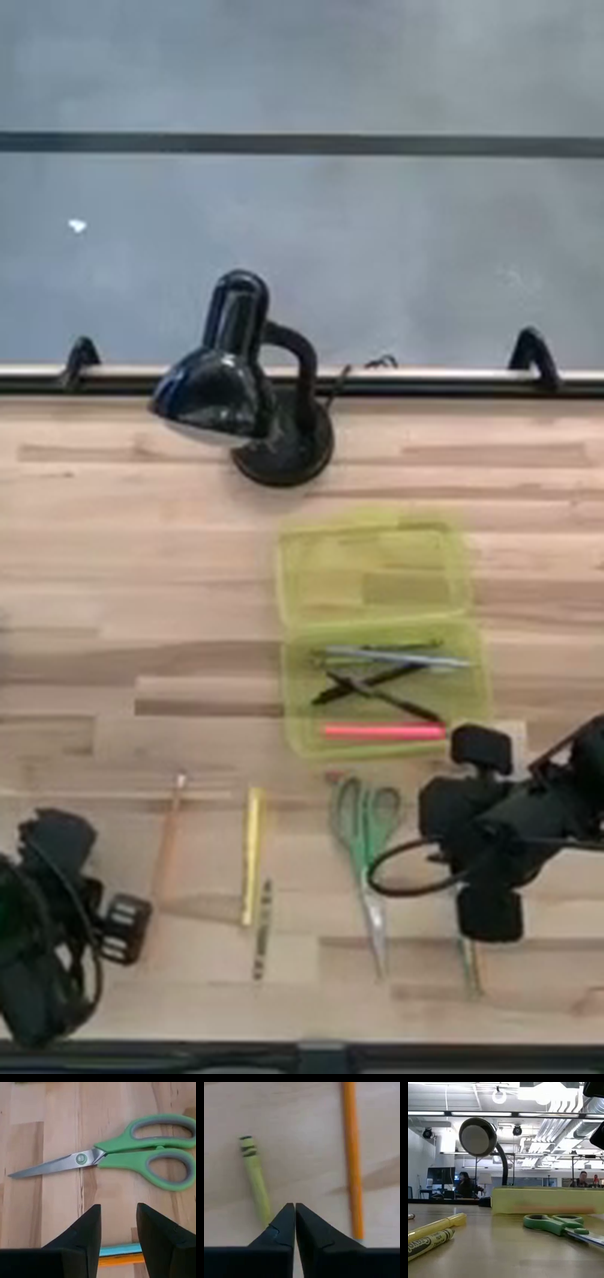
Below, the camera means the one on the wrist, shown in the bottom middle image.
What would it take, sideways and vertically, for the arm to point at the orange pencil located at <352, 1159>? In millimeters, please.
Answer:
45 mm right / 26 mm up
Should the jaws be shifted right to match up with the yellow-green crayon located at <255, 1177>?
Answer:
no
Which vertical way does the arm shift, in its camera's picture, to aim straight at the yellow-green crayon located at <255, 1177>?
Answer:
up
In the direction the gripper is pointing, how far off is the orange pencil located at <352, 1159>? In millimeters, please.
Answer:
~35 mm
